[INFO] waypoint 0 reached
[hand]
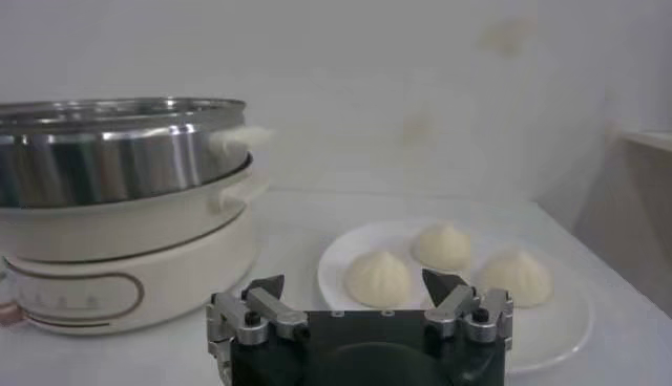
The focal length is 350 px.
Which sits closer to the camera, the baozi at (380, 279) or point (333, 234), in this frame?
baozi at (380, 279)
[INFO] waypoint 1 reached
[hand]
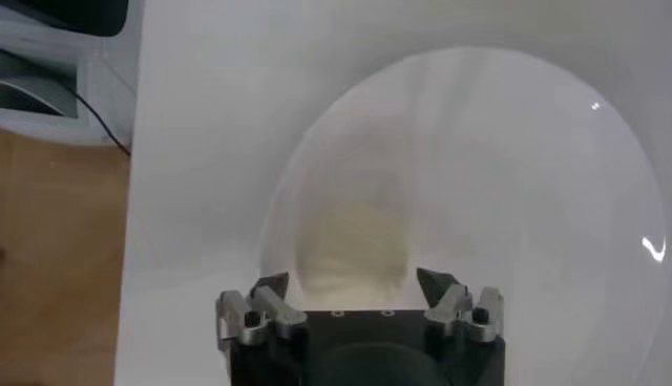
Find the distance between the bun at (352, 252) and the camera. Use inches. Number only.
10.0
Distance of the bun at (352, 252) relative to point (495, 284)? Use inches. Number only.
4.7
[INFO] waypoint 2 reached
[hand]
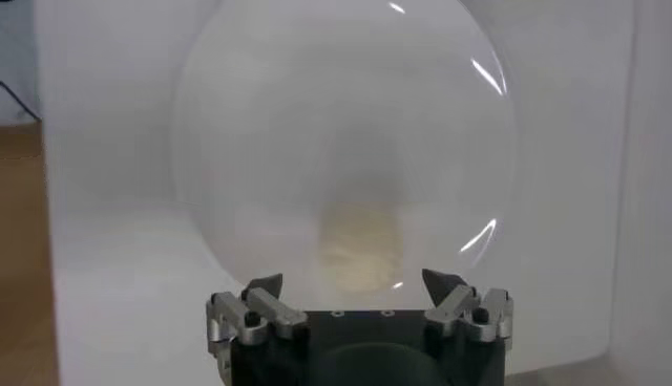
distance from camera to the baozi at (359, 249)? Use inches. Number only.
13.0
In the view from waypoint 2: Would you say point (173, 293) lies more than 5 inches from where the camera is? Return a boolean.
True
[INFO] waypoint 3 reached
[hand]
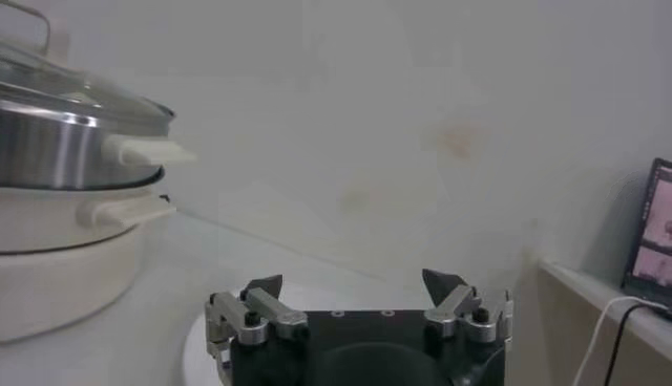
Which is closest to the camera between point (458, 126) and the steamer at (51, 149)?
steamer at (51, 149)
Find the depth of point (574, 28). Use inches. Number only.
24.8
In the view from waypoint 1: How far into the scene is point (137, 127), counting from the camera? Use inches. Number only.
9.3
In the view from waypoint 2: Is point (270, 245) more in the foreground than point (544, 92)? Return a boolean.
True
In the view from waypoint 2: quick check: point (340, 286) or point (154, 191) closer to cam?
point (154, 191)
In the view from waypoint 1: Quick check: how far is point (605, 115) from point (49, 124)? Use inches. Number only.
35.9
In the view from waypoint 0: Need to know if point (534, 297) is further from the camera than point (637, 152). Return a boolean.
False
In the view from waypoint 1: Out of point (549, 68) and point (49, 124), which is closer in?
point (549, 68)
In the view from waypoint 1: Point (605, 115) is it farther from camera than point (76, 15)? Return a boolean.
False
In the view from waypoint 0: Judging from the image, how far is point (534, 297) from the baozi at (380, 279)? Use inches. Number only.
7.2
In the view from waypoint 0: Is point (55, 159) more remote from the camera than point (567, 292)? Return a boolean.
False
